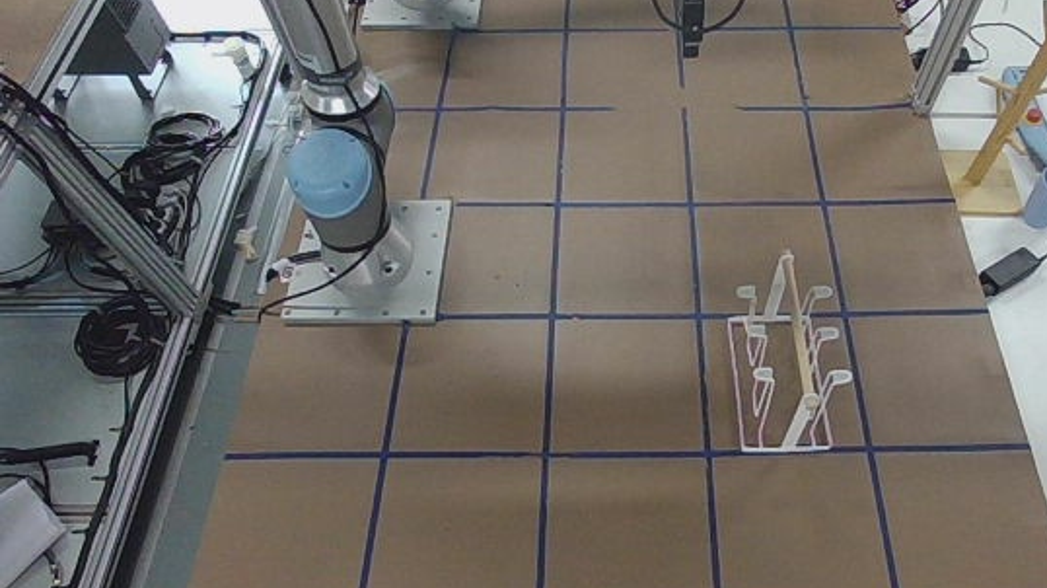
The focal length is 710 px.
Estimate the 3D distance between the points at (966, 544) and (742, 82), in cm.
96.6
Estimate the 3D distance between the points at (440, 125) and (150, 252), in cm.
95.1
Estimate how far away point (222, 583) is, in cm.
97.5
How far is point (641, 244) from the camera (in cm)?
125.5
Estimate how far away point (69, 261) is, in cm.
203.8
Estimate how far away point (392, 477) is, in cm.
104.6
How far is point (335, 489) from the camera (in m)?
1.036
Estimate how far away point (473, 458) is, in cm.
106.1
